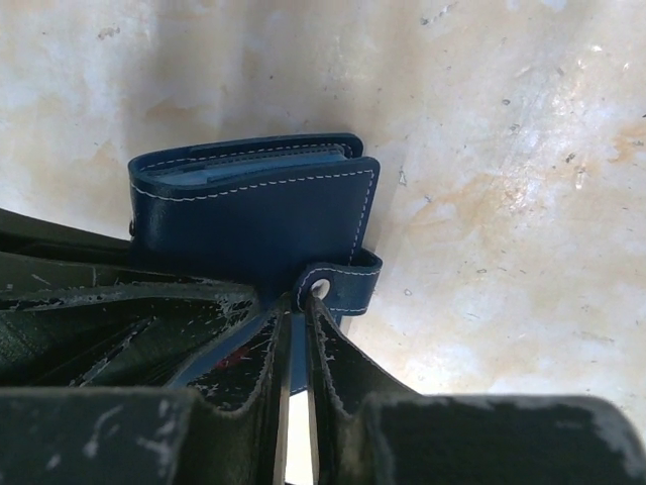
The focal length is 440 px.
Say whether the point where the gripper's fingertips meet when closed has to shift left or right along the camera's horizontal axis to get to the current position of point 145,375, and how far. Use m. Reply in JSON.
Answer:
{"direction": "left", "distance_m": 0.042}

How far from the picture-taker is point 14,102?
16.4 cm

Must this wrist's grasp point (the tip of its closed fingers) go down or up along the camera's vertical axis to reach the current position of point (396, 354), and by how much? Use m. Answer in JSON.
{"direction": "down", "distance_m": 0.026}

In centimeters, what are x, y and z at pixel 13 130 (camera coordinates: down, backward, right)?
(-4.5, -16.9, -12.4)

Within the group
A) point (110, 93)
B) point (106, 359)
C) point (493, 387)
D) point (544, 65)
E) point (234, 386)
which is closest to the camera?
point (234, 386)

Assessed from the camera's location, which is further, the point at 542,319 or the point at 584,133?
the point at 542,319

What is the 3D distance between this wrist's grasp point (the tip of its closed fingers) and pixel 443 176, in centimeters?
6.7

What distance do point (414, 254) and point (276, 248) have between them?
60 mm

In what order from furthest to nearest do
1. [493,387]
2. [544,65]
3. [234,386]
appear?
[493,387] > [544,65] > [234,386]

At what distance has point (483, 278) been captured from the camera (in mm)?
167

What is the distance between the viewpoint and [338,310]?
16.1 cm

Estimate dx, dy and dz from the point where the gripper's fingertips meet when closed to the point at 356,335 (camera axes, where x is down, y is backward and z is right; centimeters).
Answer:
(1.8, -3.8, 2.3)

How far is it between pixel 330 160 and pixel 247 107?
0.04m

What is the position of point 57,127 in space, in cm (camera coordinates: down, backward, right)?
(-4.5, -16.6, -10.4)

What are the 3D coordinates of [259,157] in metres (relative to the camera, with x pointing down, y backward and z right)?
(-0.025, -0.126, -0.018)

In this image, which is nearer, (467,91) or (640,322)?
(467,91)

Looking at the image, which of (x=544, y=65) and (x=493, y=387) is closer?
(x=544, y=65)

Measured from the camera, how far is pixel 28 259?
92mm

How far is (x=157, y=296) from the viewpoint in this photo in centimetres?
11.0

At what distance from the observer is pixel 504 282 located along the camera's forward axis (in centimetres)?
16.6

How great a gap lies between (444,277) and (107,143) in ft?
0.46

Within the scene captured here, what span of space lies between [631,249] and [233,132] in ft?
0.48

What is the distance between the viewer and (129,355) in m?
0.11

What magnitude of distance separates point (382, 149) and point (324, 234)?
0.123 ft

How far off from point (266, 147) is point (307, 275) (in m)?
0.04

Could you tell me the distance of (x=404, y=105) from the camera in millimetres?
145

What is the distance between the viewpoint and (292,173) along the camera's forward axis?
0.399 ft
